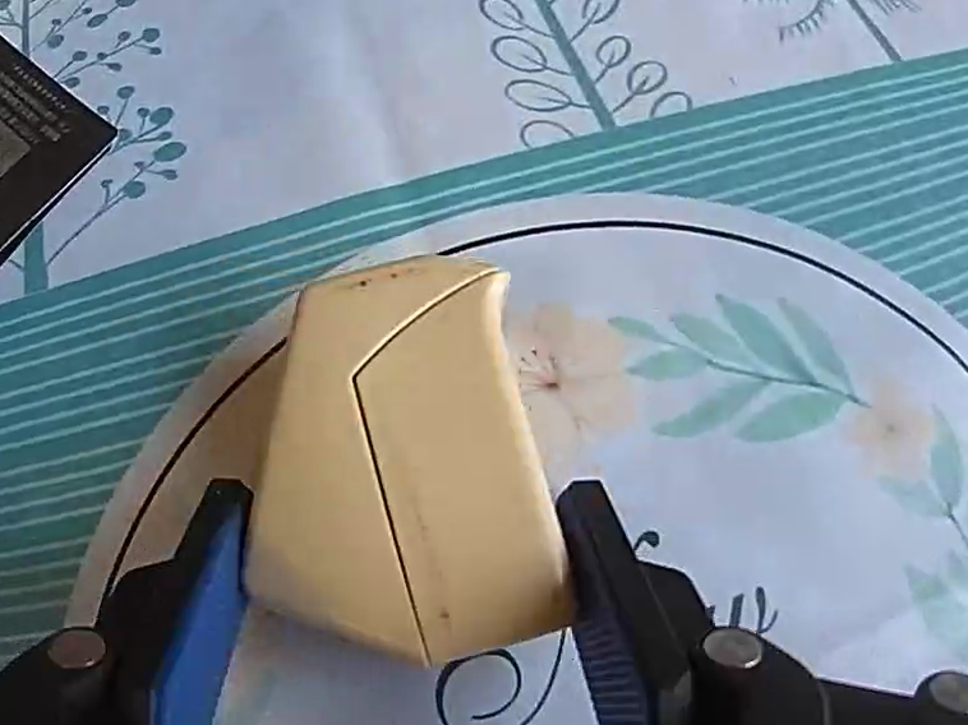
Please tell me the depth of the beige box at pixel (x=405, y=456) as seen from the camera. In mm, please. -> 111 mm
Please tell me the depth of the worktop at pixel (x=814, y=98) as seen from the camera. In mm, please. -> 160 mm
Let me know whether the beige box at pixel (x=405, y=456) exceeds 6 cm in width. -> No
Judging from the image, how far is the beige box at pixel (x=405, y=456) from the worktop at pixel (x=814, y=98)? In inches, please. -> 4.9 in
